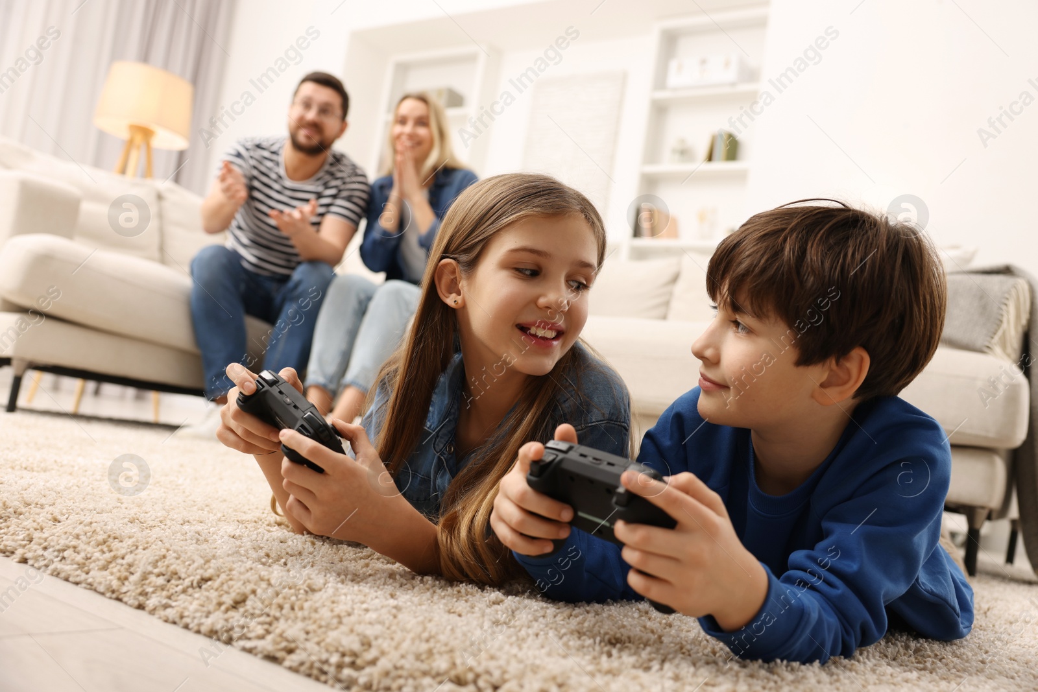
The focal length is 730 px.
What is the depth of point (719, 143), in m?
3.467
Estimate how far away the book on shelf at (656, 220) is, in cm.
363.3
